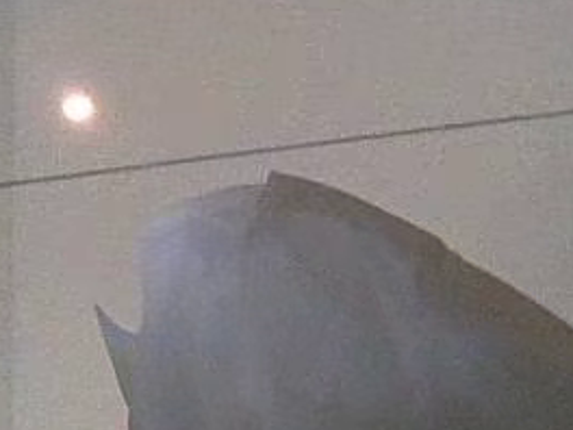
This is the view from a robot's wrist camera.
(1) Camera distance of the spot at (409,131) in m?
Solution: Around 0.743 metres
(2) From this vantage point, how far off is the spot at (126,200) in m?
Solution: Around 0.744 metres
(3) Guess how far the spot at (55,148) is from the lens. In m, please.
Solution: Around 0.770 metres
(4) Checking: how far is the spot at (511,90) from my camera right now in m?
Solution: Around 0.750 metres
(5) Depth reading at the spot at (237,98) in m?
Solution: Around 0.772 metres
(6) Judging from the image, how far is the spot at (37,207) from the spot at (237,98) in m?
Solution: Around 0.193 metres
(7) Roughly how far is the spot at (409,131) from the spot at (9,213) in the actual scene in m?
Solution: Around 0.343 metres
